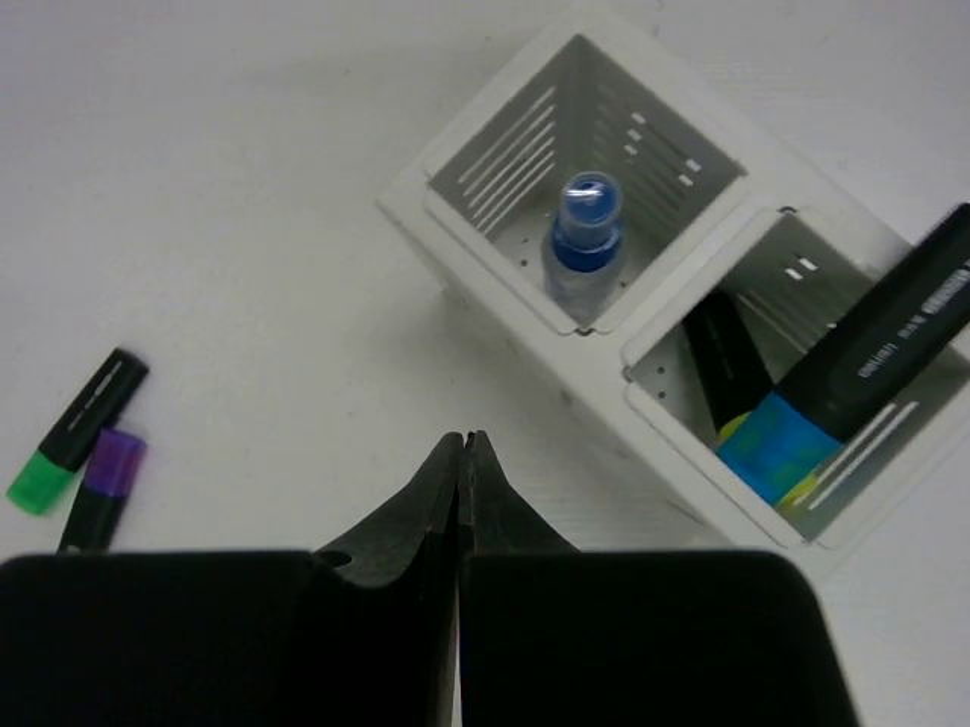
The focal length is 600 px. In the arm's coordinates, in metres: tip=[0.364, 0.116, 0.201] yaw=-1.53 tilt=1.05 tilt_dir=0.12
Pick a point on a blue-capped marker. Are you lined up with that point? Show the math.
Blue-capped marker: at (781, 439)
Going straight down, the gripper lands at: (528, 456)
Error right in the picture ≈ 0.090 m
Error up in the picture ≈ 0.001 m
Picture right, in the arm's axes = (cos(yaw), sin(yaw)) = (cos(-1.53), sin(-1.53)) = (0.041, -0.999)
Picture up, in the arm's axes = (-sin(yaw), cos(yaw)) = (0.999, 0.041)
Move = error right × picture right + error up × picture up = 0.090 × (0.041, -0.999) + 0.001 × (0.999, 0.041) = (0.005, -0.090) m
Goal = tip + move = (0.364, 0.116) + (0.005, -0.090) = (0.369, 0.026) m
Distance to move = √(0.005² + (-0.090)²) = 0.090 m
Lined up (within 0.02 m)? 0.090 ≥ 0.02, so no
